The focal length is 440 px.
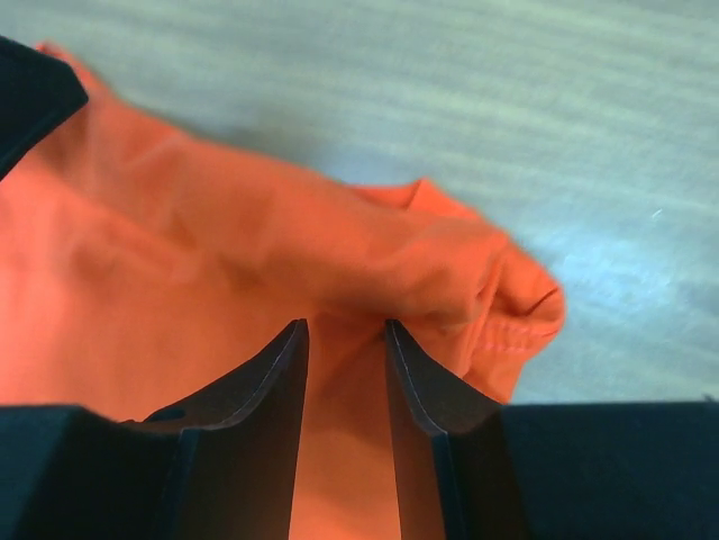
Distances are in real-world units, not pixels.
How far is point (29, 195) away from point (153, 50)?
85mm

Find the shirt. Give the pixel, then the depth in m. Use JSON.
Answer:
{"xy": [203, 270], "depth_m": 0.182}

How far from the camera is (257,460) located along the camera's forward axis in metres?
0.08

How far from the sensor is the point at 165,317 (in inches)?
7.62

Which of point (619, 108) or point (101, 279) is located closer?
point (619, 108)

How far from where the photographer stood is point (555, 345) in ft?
0.56

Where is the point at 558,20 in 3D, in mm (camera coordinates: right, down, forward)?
(73, -93, 162)

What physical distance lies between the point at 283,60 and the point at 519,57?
0.307ft

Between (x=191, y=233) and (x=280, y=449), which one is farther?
(x=191, y=233)

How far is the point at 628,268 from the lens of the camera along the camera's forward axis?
165mm

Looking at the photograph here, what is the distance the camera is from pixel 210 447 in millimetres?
57

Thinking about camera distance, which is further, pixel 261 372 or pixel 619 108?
pixel 619 108

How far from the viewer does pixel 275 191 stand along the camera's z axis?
0.516ft

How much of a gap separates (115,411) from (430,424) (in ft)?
0.63

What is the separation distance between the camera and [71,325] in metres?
0.20

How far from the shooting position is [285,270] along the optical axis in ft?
0.52

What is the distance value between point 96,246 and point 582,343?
8.19 inches

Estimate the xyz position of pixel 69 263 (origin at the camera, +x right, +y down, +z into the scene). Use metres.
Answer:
(-0.133, -0.004, 0.198)
